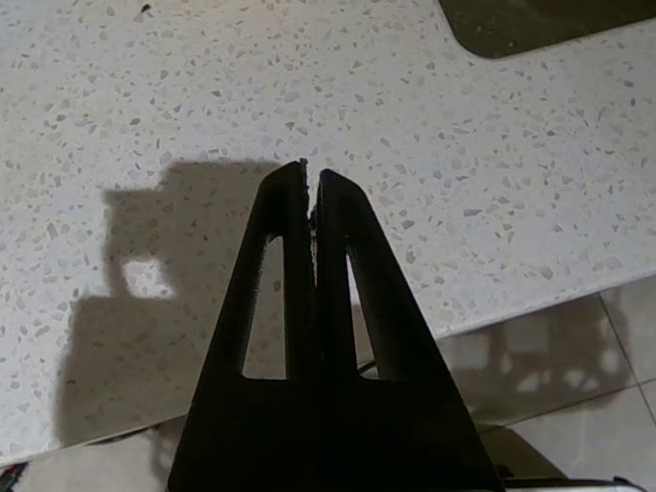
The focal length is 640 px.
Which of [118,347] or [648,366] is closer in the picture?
[118,347]

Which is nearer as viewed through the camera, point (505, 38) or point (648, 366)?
point (505, 38)

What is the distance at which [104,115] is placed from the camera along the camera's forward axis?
0.251m

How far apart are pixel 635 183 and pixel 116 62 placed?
0.215m

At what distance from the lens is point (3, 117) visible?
24.5cm

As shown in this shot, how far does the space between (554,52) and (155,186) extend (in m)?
0.178

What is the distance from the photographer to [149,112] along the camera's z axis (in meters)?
0.254

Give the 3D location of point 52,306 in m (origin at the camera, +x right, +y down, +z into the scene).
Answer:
(-0.102, 0.023, 0.228)

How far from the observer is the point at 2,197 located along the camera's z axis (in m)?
0.236

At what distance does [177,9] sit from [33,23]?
6.3 centimetres

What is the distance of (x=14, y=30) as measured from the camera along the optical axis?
25.6cm

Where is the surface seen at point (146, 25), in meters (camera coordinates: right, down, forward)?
(-0.079, -0.096, 0.266)

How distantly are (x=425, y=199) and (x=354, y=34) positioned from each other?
0.080m

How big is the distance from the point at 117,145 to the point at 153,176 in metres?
0.020

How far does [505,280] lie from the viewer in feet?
0.820

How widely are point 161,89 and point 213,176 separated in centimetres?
4.5

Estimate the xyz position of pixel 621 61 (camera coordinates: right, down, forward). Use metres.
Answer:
(0.125, -0.080, 0.290)

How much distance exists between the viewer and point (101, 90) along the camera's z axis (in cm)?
25.4

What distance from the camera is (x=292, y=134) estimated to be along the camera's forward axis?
261 millimetres

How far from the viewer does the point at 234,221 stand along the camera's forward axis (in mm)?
248
